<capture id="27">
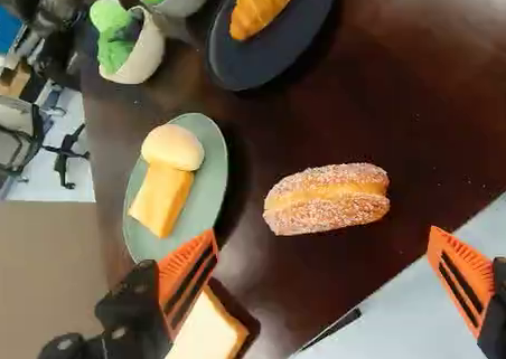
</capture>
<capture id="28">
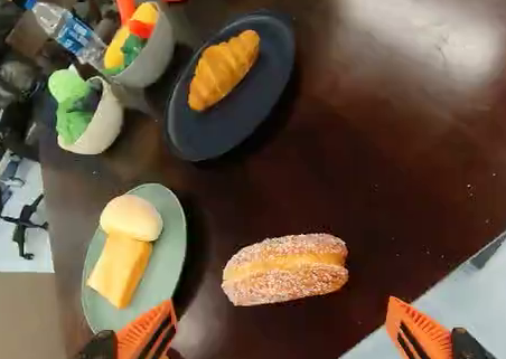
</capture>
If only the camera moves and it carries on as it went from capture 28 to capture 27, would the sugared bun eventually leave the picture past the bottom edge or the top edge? The top edge.
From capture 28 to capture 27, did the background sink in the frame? No.
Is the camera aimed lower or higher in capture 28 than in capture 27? Higher.
